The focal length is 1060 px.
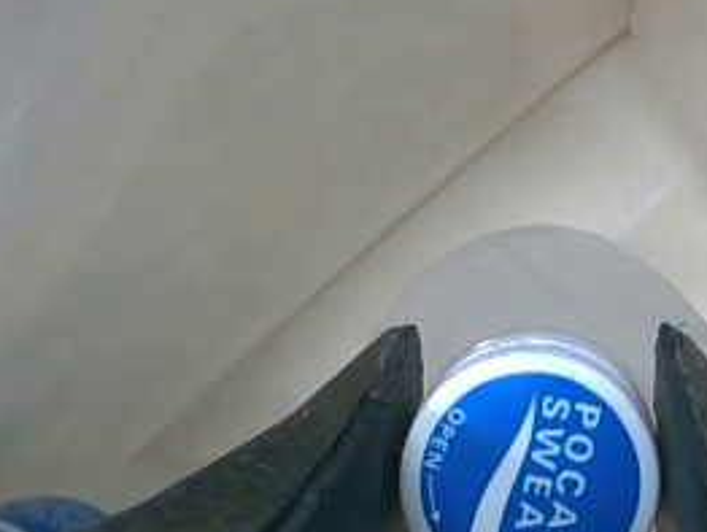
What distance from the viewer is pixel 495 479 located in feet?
0.38

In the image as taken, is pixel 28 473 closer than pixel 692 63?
No

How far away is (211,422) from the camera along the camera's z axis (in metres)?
0.42

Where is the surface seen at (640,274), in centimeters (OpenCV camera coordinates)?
(10.8, 0.3, 39.2)

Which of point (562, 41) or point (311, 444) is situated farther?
point (562, 41)

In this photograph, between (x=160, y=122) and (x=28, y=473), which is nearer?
(x=160, y=122)

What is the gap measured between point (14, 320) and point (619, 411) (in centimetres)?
19.4

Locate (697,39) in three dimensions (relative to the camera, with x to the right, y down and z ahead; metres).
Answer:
(0.099, -0.066, 0.295)

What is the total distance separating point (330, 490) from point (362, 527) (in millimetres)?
14

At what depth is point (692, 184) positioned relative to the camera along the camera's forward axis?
391 mm

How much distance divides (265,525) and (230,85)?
0.681 feet

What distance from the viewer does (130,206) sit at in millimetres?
284

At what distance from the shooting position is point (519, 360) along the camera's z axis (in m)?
0.12

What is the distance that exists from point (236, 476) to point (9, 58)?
0.473 ft

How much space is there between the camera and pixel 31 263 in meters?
0.26

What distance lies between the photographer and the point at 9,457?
1.085 feet

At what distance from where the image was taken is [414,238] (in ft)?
1.35
